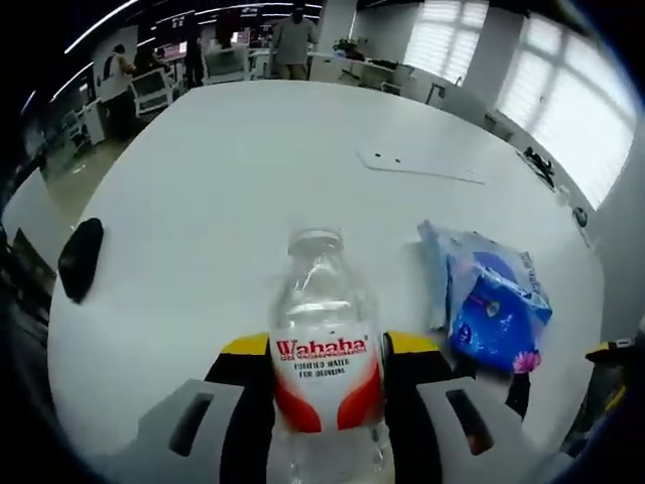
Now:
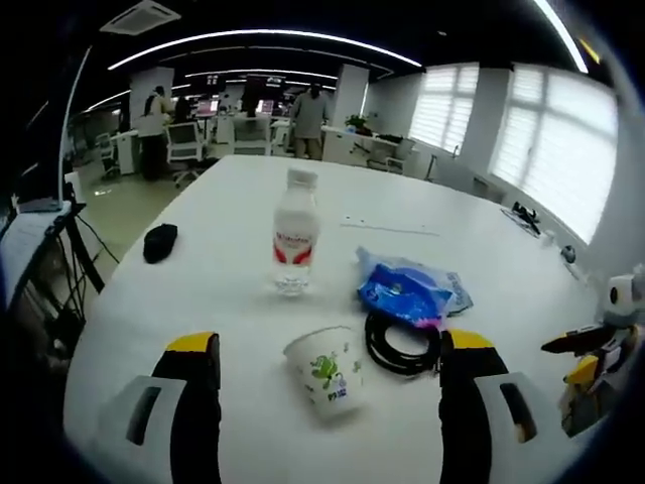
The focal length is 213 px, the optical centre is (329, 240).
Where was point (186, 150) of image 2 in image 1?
[156, 99]
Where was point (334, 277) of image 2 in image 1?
[386, 288]
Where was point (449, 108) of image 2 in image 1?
[451, 39]
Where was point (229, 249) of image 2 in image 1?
[177, 249]
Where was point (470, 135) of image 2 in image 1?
[474, 69]
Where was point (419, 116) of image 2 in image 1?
[416, 44]
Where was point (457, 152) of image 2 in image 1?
[459, 83]
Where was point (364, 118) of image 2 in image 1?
[354, 42]
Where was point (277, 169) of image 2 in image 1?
[261, 94]
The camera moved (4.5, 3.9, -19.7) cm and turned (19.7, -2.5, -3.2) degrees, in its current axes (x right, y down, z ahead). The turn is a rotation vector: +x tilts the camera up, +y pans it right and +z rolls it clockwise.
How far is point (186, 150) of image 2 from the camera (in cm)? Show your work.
Same point in image 1: (156, 99)
Lens distortion: too large to triangulate
Estimated depth ≈ 199.8 cm
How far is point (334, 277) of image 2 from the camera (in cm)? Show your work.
Same point in image 1: (386, 288)
Lens distortion: small
With the camera's turn undone = (386, 288) rotated by (-19.7, 2.5, 3.2) degrees = (401, 381)
Parallax in y = 381 - 277 = 104 px
Pixels from centre = 381 - 240 = 141 px
Depth = (focal length · move down - pixels from centre · move ahead) / parallax = (213 · 3.9 - 141 · (-19.7)) / 104 = (830.7 - (-2777.7)) / 104 = 3608.4 / 104 = 34.7 cm
